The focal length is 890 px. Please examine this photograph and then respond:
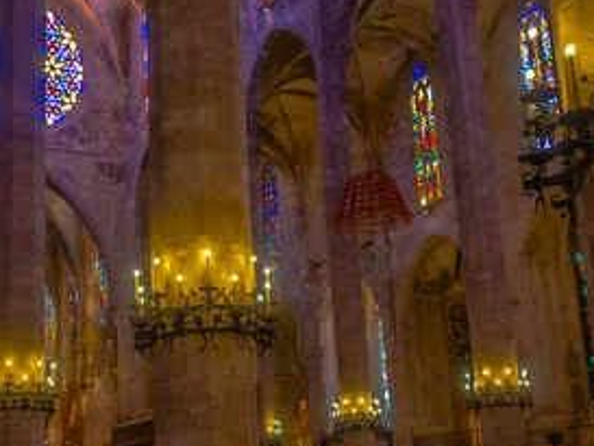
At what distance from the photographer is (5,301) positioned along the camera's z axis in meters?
17.6

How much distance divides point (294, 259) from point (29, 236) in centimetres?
2104

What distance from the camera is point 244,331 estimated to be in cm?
1062

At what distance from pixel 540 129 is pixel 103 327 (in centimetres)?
3702

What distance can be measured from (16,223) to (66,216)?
27141 millimetres

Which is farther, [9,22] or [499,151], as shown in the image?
[499,151]

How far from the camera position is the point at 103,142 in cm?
3983

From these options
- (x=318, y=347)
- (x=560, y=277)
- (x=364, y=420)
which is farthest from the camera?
(x=318, y=347)

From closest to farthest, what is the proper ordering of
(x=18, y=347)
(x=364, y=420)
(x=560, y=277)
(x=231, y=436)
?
(x=231, y=436) → (x=18, y=347) → (x=364, y=420) → (x=560, y=277)

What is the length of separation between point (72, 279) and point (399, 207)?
86.7 feet

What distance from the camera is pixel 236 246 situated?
1106 cm

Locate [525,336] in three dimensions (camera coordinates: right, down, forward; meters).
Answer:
(7.44, 3.73, 29.70)

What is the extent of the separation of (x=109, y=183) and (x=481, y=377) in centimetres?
2289

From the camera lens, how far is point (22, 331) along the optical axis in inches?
693

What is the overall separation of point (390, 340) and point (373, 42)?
11166 millimetres

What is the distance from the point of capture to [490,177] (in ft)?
72.6

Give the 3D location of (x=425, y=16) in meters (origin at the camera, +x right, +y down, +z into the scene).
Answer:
(4.42, -7.16, 32.21)

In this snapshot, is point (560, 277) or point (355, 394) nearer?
point (355, 394)

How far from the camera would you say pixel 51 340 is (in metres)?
47.3

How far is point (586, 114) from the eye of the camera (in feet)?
18.5

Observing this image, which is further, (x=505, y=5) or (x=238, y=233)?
(x=505, y=5)

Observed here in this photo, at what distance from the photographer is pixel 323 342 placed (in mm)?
36172

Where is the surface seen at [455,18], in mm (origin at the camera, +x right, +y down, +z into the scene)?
(3872, -5000, 22787)
